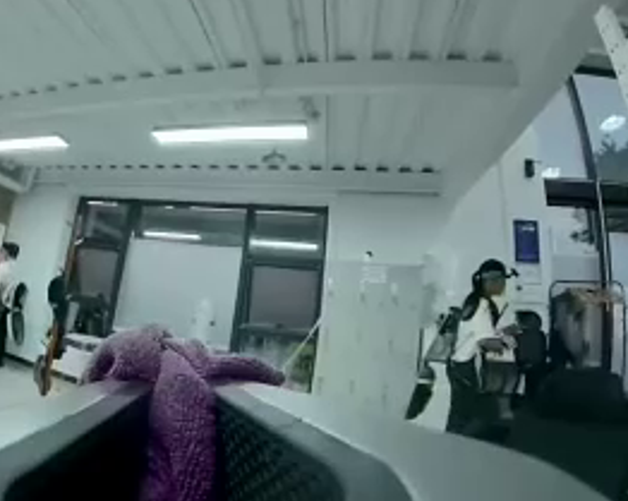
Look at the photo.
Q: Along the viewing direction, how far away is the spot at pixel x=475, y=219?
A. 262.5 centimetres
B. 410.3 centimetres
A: B
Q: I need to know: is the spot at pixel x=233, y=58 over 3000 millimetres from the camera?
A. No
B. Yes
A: A
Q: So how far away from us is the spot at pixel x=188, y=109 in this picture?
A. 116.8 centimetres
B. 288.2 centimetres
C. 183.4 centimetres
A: B
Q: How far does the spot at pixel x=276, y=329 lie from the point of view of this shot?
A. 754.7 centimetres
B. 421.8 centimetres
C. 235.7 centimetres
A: B
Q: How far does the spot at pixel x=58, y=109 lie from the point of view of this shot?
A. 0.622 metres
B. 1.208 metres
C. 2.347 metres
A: C
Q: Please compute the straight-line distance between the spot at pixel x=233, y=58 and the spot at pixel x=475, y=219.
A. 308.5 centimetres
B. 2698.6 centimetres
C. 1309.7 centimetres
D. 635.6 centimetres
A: A
